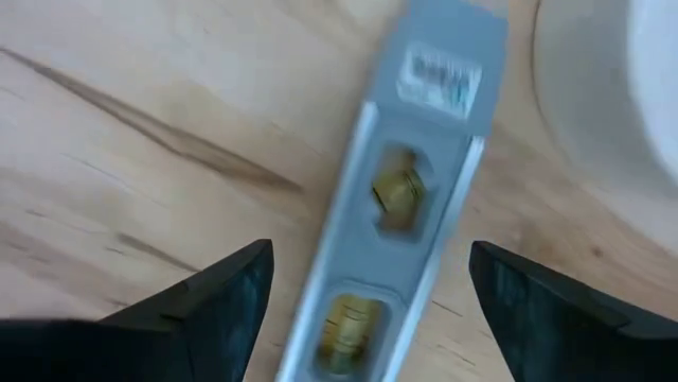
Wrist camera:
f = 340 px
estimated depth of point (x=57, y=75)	10.4 cm
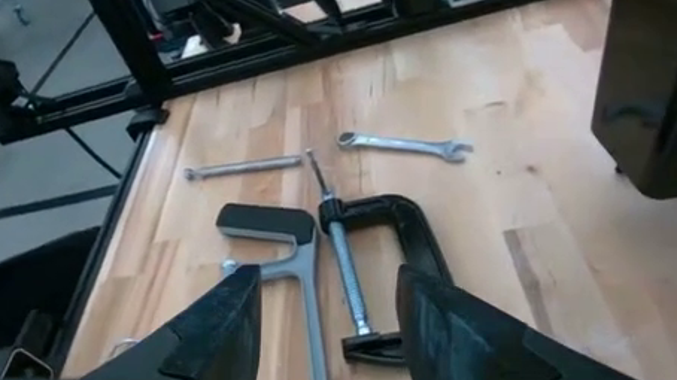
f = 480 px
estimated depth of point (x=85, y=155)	229.8 cm
